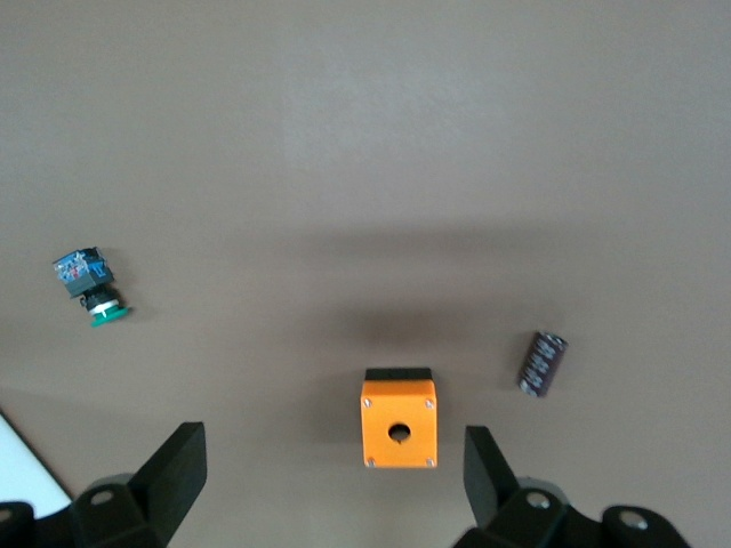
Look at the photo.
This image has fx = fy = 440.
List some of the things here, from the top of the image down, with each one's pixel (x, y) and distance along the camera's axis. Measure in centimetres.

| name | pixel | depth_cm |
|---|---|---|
| black cylindrical capacitor | [546, 352] | 44.0 |
| orange box | [399, 407] | 42.4 |

